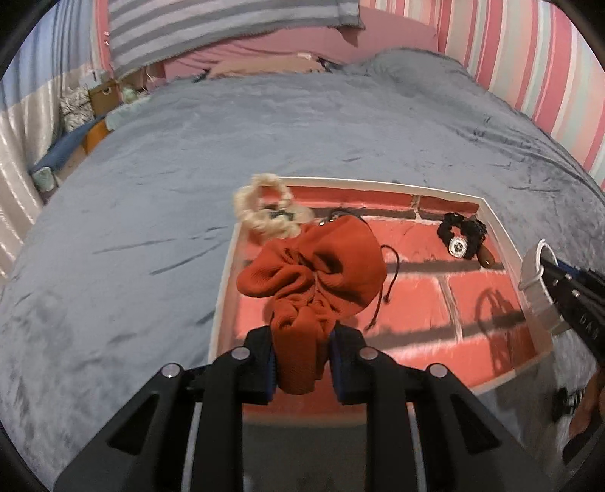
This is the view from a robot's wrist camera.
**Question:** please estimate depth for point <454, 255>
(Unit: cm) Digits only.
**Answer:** 23

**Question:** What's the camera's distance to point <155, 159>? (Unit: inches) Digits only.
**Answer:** 14

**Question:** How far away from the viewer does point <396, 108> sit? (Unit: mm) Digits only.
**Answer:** 614

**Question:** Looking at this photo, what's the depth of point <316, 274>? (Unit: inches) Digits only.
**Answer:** 4

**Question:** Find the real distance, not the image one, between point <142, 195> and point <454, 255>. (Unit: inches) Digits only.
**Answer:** 17

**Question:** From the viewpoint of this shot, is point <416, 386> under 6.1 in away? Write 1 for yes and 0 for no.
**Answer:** 1

